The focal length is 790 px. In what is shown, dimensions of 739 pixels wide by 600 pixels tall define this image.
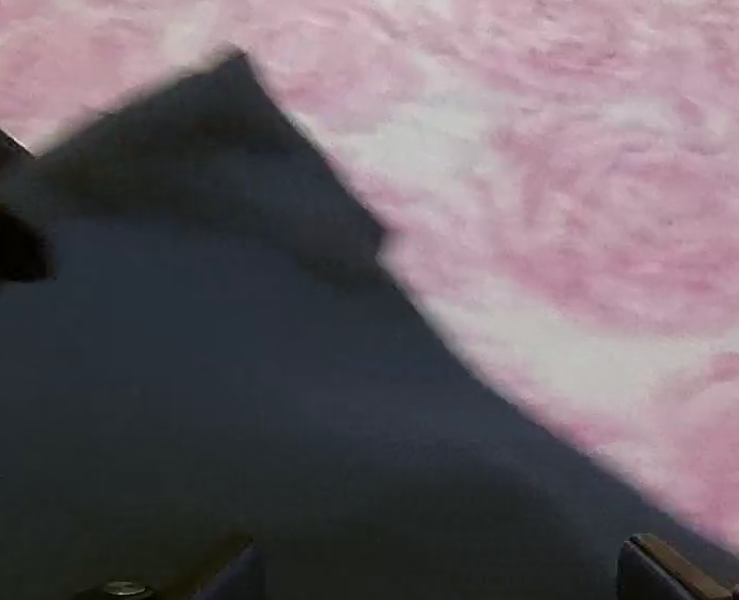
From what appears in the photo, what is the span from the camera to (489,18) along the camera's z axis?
0.397 m

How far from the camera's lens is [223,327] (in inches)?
11.28

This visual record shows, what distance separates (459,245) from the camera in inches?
12.40

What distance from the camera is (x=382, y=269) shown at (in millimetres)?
306

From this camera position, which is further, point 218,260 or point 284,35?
point 284,35

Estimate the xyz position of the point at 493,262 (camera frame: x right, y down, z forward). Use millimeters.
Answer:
(48, -15, 309)

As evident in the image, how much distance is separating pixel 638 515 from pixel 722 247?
129 millimetres

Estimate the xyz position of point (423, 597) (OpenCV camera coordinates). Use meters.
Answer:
(0.013, 0.076, 0.197)

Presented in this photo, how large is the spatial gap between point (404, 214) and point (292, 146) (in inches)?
2.35

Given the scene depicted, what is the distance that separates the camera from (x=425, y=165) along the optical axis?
0.342m

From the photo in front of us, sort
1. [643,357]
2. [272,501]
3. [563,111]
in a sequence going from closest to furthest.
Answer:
[272,501]
[643,357]
[563,111]

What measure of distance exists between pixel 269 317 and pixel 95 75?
20.0 cm

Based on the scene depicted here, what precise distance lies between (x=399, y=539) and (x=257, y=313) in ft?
0.366

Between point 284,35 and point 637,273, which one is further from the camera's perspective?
point 284,35

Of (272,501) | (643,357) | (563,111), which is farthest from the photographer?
(563,111)

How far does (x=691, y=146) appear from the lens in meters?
0.337

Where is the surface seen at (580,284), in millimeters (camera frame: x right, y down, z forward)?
(80, -6, 299)

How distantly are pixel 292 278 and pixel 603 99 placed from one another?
0.562ft

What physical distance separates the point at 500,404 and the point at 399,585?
0.275 feet

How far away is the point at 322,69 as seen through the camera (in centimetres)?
38.4

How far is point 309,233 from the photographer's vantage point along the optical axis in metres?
0.313

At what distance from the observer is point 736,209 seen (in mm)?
315

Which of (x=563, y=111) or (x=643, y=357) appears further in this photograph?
(x=563, y=111)
